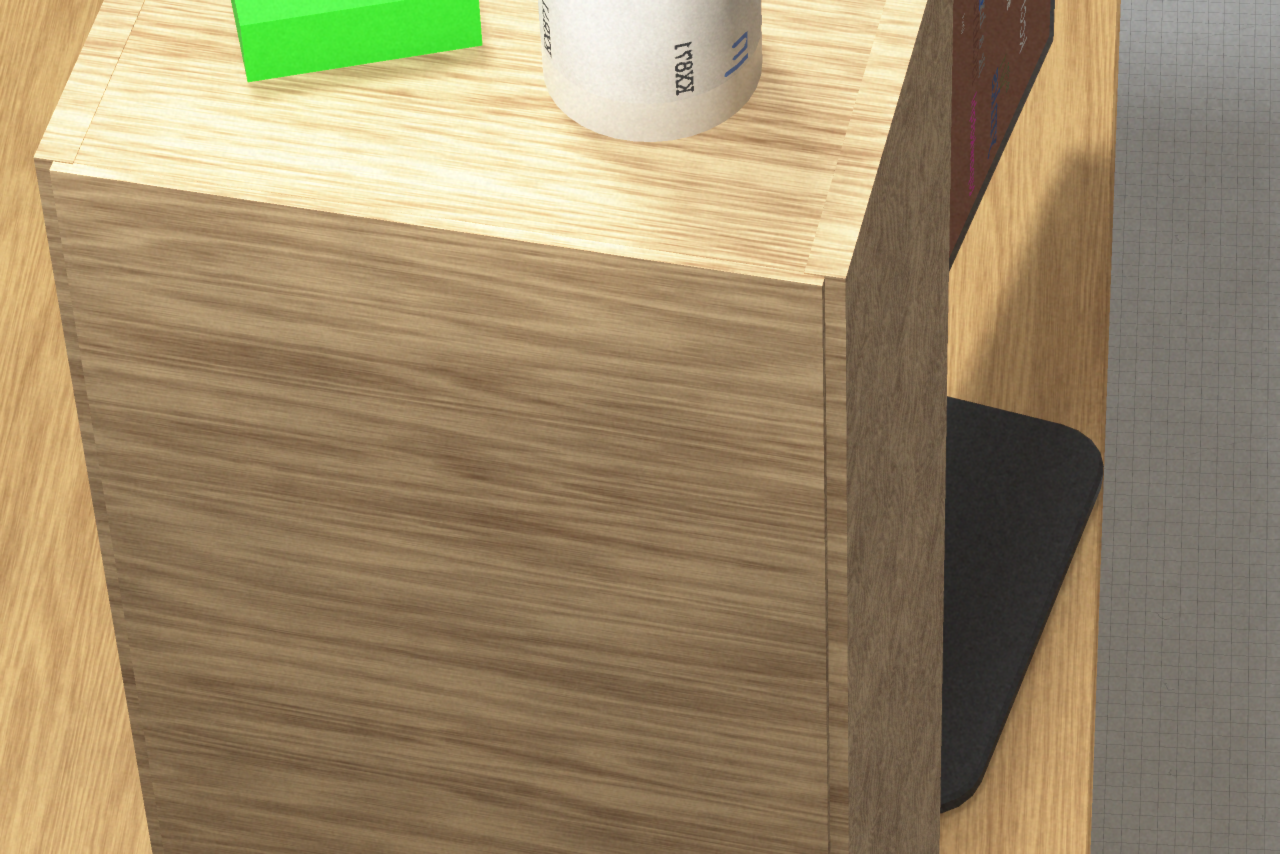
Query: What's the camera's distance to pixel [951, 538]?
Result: 2.18 m
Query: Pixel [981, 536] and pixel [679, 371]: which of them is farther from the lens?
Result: pixel [981, 536]
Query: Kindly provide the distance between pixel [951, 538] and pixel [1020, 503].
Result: 0.04 m
